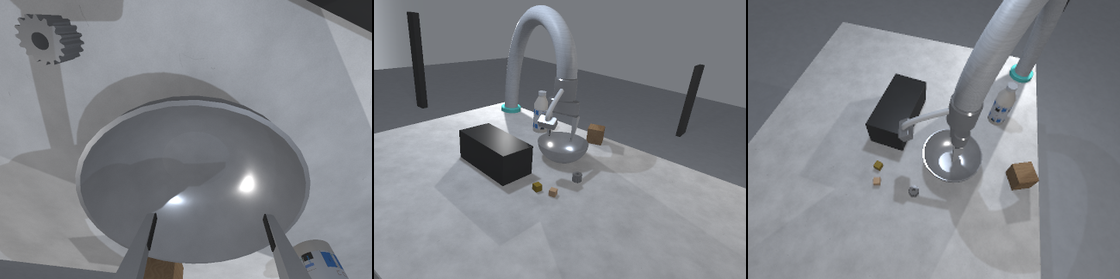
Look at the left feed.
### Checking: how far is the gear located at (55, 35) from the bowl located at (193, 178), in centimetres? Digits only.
15.8

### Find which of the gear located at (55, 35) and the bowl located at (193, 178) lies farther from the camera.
bowl

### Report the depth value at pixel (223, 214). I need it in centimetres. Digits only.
20.2

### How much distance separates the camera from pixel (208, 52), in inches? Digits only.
5.5

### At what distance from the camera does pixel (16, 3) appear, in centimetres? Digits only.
13.7

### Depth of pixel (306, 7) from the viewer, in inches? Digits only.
4.7

